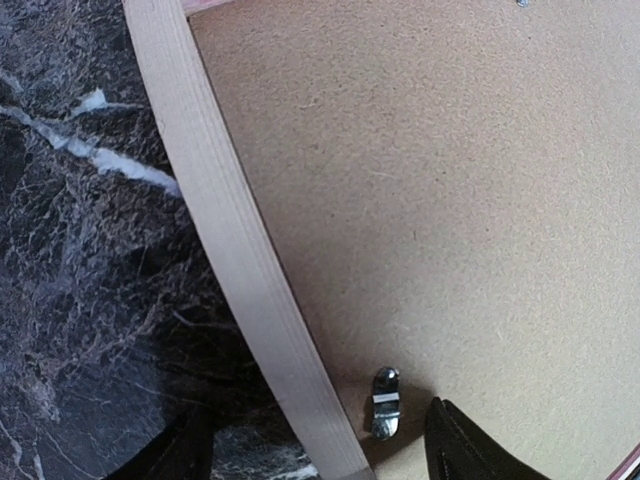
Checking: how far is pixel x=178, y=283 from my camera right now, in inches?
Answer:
3.5
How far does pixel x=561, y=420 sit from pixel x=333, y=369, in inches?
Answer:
4.5
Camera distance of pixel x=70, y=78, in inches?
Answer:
3.1
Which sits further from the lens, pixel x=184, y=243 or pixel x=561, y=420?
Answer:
pixel x=561, y=420
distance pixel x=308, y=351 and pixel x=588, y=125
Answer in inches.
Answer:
5.1
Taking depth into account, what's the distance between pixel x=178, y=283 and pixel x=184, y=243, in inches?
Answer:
0.4
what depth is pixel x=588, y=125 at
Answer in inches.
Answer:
3.8
